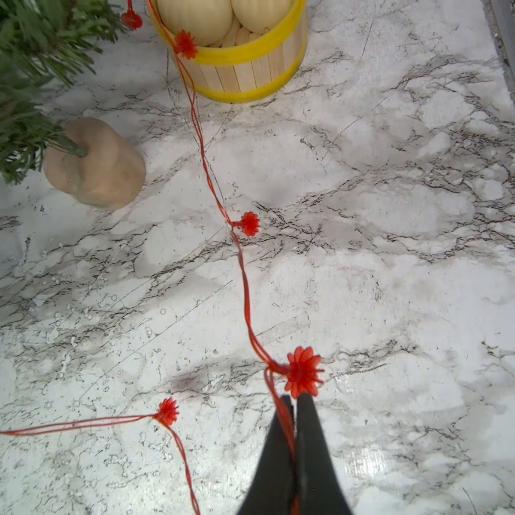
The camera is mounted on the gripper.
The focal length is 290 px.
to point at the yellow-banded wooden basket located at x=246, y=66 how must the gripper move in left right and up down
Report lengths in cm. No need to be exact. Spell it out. Left by five centimetres; up by eleven centimetres
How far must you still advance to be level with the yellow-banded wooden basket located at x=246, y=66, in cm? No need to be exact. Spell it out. Twenty-seven centimetres
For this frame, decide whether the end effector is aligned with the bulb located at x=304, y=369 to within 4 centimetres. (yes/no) Yes
